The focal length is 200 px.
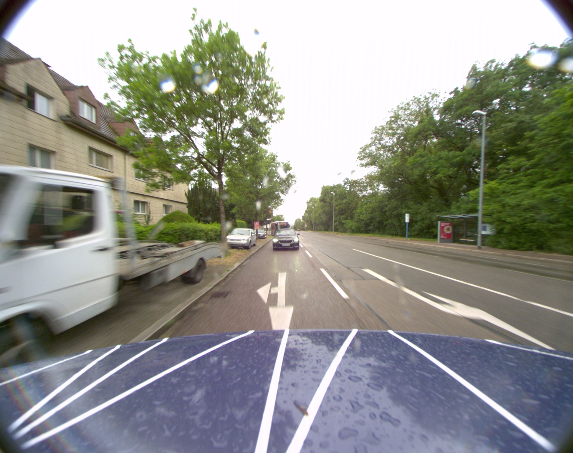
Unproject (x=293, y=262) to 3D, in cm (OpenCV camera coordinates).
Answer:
(26, 147, 889)

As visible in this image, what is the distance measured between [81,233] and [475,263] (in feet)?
39.0

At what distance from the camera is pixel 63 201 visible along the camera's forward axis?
7.26 ft

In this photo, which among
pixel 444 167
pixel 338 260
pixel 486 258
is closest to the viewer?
pixel 338 260

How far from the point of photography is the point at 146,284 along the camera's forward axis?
333 centimetres

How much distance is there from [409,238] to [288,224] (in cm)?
2077

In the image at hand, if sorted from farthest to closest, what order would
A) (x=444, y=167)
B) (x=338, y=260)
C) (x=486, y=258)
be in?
(x=444, y=167)
(x=486, y=258)
(x=338, y=260)

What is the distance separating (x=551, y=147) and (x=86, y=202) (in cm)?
2122

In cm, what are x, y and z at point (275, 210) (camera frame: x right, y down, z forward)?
(-225, -333, 3613)

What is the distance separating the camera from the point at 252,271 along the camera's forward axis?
779 centimetres

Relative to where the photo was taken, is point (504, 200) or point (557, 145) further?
point (504, 200)

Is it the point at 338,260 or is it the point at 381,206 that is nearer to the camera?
the point at 338,260

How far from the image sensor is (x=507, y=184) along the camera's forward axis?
15607mm

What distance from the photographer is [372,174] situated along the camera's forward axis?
44.8 metres

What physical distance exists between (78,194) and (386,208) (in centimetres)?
3836

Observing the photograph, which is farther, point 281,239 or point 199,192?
point 199,192

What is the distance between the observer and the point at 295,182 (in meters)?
22.4

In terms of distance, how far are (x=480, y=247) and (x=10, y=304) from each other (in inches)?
858

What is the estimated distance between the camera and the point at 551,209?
12475mm

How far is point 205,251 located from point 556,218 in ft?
65.8

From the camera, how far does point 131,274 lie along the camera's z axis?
3133 mm

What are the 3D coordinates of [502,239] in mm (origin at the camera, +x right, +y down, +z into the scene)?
(16541, 839, 15516)

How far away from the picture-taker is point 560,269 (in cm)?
775
